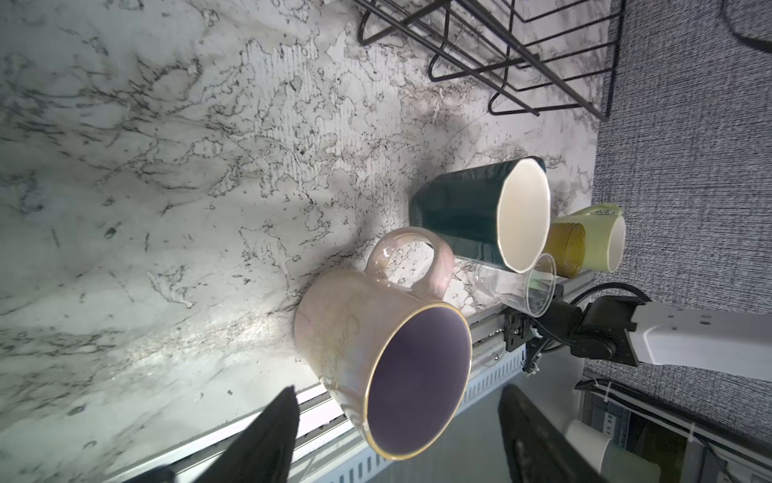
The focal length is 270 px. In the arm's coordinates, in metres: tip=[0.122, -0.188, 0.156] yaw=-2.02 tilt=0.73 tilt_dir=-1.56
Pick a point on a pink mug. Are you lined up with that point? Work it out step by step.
Pink mug: at (384, 343)
Where the gripper would land if it went straight down: (272, 291)
Gap right in the image ≈ 0.023 m
Gap up in the image ≈ -0.001 m
Image right, in the arm's axes = (cos(yaw), sin(yaw)) = (cos(-2.02), sin(-2.02)) = (-0.434, -0.901)
Image up, in the arm's axes = (-sin(yaw), cos(yaw)) = (0.901, -0.434)
Move = gap right · image right + gap up · image up = 0.023 · (-0.434, -0.901) + (-0.001) · (0.901, -0.434) = (-0.011, -0.020) m
Goal = tip + move = (0.122, -0.188) + (-0.011, -0.020) = (0.111, -0.208) m
Length of the move = √((-0.011)² + (-0.020)²) = 0.023 m
Lined up (within 0.02 m)? 0.023 ≥ 0.02, so no
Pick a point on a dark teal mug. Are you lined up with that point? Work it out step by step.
Dark teal mug: at (483, 207)
Where the gripper would land if it went straight down: (272, 291)
Gap right in the image ≈ 0.124 m
Gap up in the image ≈ 0.061 m
Image right, in the arm's axes = (cos(yaw), sin(yaw)) = (cos(-2.02), sin(-2.02)) = (-0.434, -0.901)
Image up, in the arm's axes = (-sin(yaw), cos(yaw)) = (0.901, -0.434)
Move = gap right · image right + gap up · image up = 0.124 · (-0.434, -0.901) + 0.061 · (0.901, -0.434) = (0.001, -0.138) m
Goal = tip + move = (0.122, -0.188) + (0.001, -0.138) = (0.123, -0.326) m
Length of the move = √(0.001² + (-0.138)²) = 0.138 m
Lined up (within 0.02 m)? 0.138 ≥ 0.02, so no
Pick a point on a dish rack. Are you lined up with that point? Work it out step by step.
Dish rack: at (470, 32)
Where the gripper would land if it went straight down: (272, 291)
Gap right in the image ≈ 0.231 m
Gap up in the image ≈ 0.242 m
Image right, in the arm's axes = (cos(yaw), sin(yaw)) = (cos(-2.02), sin(-2.02)) = (-0.434, -0.901)
Image up, in the arm's axes = (-sin(yaw), cos(yaw)) = (0.901, -0.434)
Move = gap right · image right + gap up · image up = 0.231 · (-0.434, -0.901) + 0.242 · (0.901, -0.434) = (0.118, -0.313) m
Goal = tip + move = (0.122, -0.188) + (0.118, -0.313) = (0.240, -0.501) m
Length of the move = √(0.118² + (-0.313)²) = 0.335 m
Lined up (within 0.02 m)? 0.335 ≥ 0.02, so no
